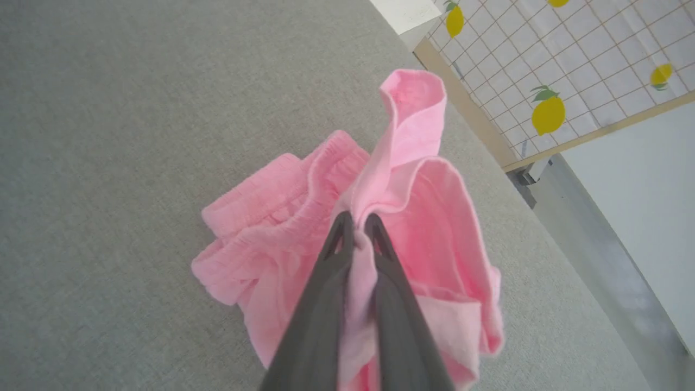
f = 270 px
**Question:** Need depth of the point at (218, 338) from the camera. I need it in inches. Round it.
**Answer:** ~7 inches

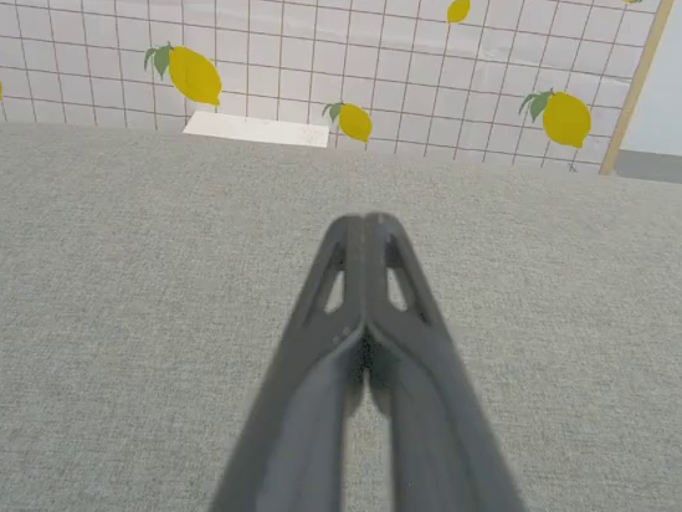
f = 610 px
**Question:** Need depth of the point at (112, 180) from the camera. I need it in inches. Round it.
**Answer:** ~15 inches

